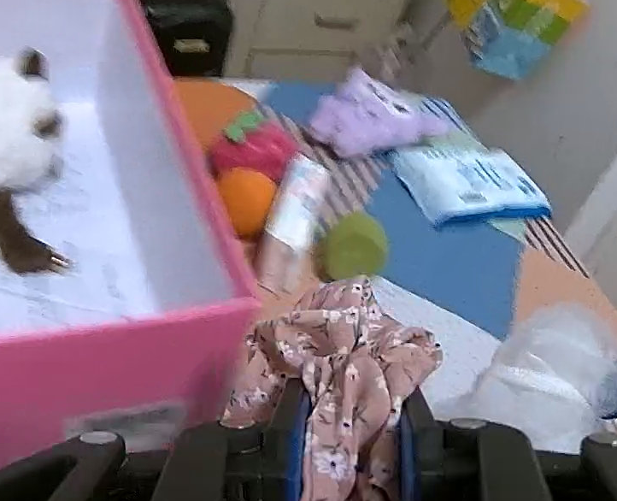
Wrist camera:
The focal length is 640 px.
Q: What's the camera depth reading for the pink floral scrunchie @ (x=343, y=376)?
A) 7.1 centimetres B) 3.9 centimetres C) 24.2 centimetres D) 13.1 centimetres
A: D
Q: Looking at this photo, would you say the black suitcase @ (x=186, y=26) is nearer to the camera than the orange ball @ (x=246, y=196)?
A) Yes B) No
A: B
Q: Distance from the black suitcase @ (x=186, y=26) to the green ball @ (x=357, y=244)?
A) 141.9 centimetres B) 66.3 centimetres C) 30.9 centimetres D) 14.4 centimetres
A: B
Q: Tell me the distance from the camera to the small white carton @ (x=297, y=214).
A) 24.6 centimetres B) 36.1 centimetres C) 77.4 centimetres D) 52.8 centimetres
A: B
